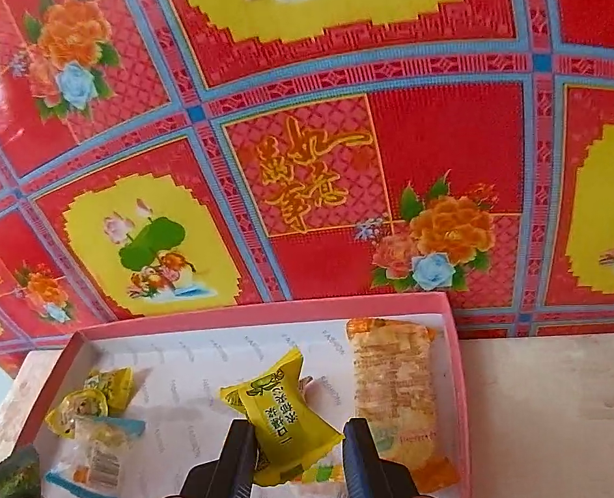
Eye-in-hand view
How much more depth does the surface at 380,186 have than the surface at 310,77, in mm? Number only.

26

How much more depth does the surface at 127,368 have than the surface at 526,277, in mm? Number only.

67

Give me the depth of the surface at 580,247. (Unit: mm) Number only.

173

